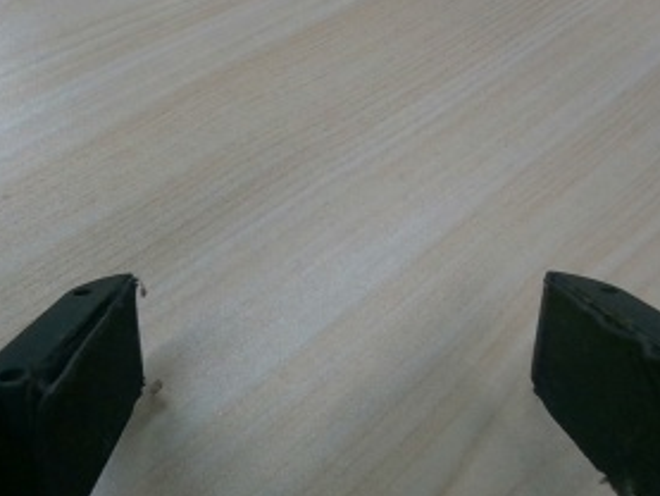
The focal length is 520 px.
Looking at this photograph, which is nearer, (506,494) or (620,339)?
(620,339)

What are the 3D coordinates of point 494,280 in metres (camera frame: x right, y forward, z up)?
(0.038, 0.124, -0.008)

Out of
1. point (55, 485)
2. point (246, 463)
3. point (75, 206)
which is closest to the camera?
point (55, 485)

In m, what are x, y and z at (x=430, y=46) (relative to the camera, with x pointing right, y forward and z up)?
(0.031, 0.164, 0.062)

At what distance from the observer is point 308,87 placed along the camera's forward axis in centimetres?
15.0

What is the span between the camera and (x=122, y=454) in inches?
3.77

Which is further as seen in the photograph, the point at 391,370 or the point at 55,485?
the point at 391,370

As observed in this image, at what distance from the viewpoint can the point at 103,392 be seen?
7.2 centimetres

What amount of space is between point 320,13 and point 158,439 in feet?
0.445

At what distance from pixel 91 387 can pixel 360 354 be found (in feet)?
0.189

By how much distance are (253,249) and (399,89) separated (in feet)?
0.221

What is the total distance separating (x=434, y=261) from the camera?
12.5 cm

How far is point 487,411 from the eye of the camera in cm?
10.8

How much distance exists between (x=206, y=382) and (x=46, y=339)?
0.044m

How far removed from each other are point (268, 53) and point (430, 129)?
5.4 cm

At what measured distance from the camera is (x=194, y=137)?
0.448 feet

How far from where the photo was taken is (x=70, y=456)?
0.063m

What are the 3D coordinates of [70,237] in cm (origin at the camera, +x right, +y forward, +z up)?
(-6.1, 11.8, 0.3)

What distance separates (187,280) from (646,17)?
0.175 meters

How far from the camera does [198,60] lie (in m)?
0.151

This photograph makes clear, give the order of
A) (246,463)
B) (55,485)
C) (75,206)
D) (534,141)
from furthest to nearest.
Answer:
(534,141) > (75,206) > (246,463) > (55,485)

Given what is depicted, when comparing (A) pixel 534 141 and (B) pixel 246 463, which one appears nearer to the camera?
(B) pixel 246 463

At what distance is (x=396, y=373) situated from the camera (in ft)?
0.361
